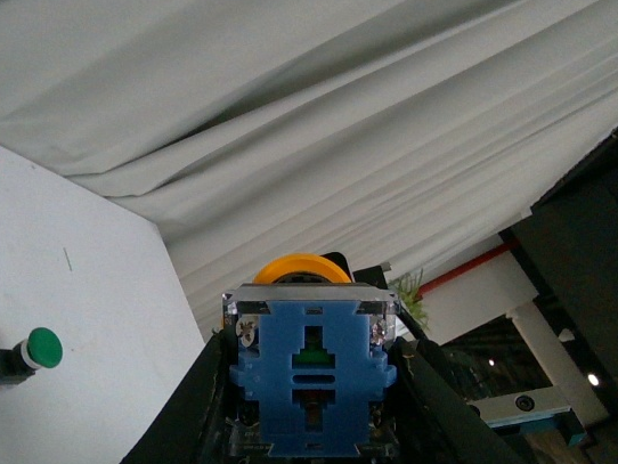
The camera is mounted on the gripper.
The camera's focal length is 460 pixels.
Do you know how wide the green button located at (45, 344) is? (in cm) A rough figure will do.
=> 4
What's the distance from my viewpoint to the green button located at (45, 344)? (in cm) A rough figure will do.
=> 40
